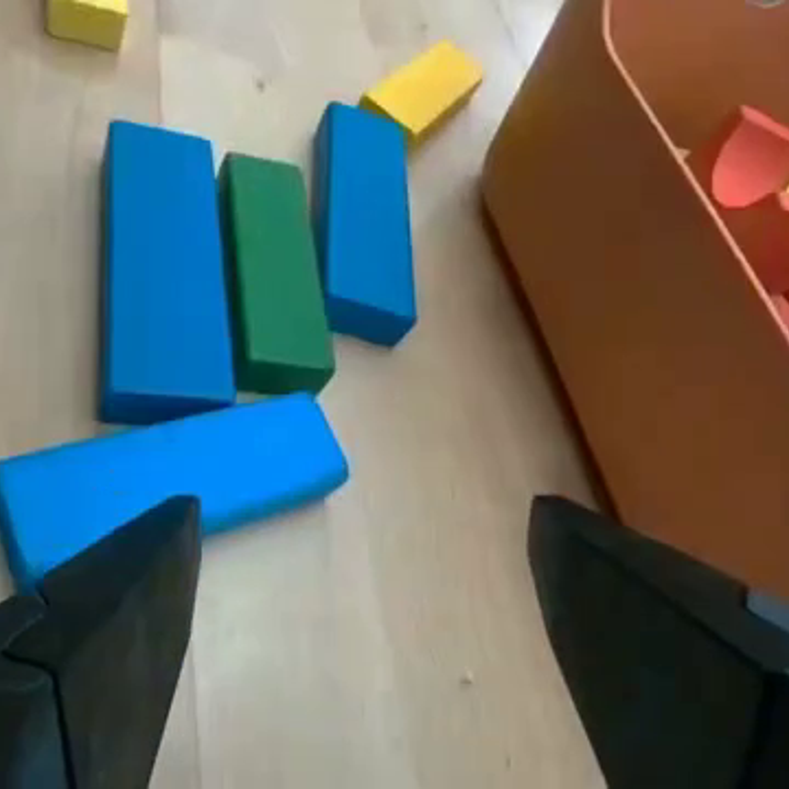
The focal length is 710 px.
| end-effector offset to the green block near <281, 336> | left: 1.4 cm, up: 0.6 cm, forward: 8.0 cm |
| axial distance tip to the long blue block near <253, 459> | 4.9 cm |
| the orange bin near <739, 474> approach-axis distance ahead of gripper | 5.3 cm |
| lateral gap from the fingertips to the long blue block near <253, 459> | left: 2.0 cm |
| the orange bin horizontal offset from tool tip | right: 9.4 cm |
